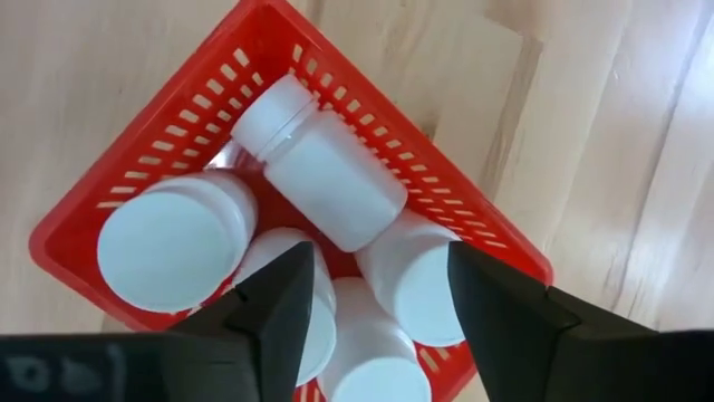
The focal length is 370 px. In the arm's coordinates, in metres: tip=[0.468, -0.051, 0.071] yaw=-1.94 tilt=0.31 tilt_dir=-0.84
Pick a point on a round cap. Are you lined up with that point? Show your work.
Round cap: pixel (167, 247)
Where the gripper would land: (375, 247)
Error right in the picture ≈ -0.064 m
Error up in the picture ≈ 0.005 m
Picture right, in the arm's axes = (cos(yaw), sin(yaw)) = (cos(-1.94), sin(-1.94)) = (-0.361, -0.933)
Picture up, in the arm's axes = (-sin(yaw), cos(yaw)) = (0.933, -0.361)
Move = error right × picture right + error up × picture up = -0.064 × (-0.361, -0.933) + 0.005 × (0.933, -0.361) = (0.028, 0.058) m
Goal = tip + move = (0.468, -0.051) + (0.028, 0.058) = (0.496, 0.007) m
Length of the move = √(0.028² + 0.058²) = 0.064 m
Lined up (within 0.02 m)? 0.064 ≥ 0.02, so no
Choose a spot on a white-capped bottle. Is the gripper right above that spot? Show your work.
White-capped bottle: pixel (326, 172)
Where the gripper would land: (375, 247)
Error right in the picture ≈ -0.018 m
Error up in the picture ≈ 0.026 m
Picture right, in the arm's axes = (cos(yaw), sin(yaw)) = (cos(-1.94), sin(-1.94)) = (-0.361, -0.933)
Picture up, in the arm's axes = (-sin(yaw), cos(yaw)) = (0.933, -0.361)
Move = error right × picture right + error up × picture up = -0.018 × (-0.361, -0.933) + 0.026 × (0.933, -0.361) = (0.031, 0.007) m
Goal = tip + move = (0.468, -0.051) + (0.031, 0.007) = (0.499, -0.044) m
Length of the move = √(0.031² + 0.007²) = 0.032 m
Lined up (within 0.02 m)? 0.032 ≥ 0.02, so no
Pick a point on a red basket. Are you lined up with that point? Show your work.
Red basket: pixel (263, 44)
Where the gripper would land: (375, 247)
Error right in the picture ≈ -0.039 m
Error up in the picture ≈ 0.072 m
Picture right, in the arm's axes = (cos(yaw), sin(yaw)) = (cos(-1.94), sin(-1.94)) = (-0.361, -0.933)
Picture up, in the arm's axes = (-sin(yaw), cos(yaw)) = (0.933, -0.361)
Move = error right × picture right + error up × picture up = -0.039 × (-0.361, -0.933) + 0.072 × (0.933, -0.361) = (0.081, 0.010) m
Goal = tip + move = (0.468, -0.051) + (0.081, 0.010) = (0.549, -0.041) m
Length of the move = √(0.081² + 0.010²) = 0.082 m
Lined up (within 0.02 m)? 0.082 ≥ 0.02, so no
